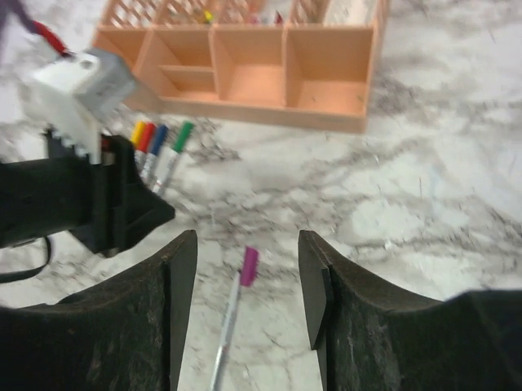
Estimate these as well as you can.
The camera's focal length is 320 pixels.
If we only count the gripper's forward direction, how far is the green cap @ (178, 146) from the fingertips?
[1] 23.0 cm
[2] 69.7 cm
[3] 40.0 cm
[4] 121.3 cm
1

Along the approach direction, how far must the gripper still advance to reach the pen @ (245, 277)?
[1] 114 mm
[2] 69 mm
2

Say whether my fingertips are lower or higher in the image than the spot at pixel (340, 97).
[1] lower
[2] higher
1

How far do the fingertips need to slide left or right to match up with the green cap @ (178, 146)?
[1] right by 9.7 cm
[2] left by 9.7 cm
2

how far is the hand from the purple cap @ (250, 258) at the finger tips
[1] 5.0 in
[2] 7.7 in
2

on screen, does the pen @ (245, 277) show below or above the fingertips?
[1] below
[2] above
1

